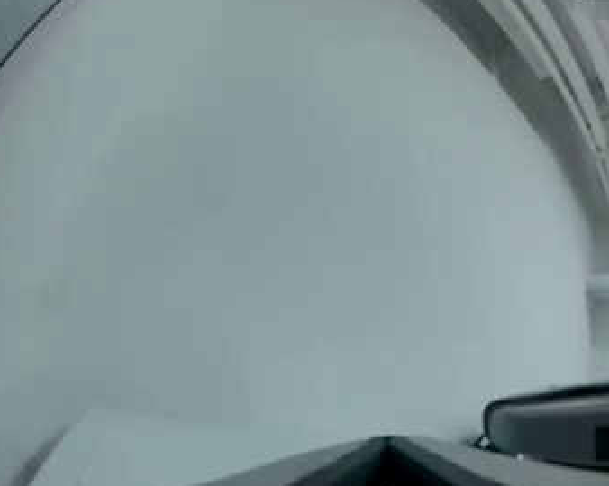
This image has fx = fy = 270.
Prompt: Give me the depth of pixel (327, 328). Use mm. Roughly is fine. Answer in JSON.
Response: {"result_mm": 615}

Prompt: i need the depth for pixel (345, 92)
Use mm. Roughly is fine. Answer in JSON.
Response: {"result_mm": 770}

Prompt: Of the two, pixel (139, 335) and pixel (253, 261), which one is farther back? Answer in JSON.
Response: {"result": "pixel (253, 261)"}

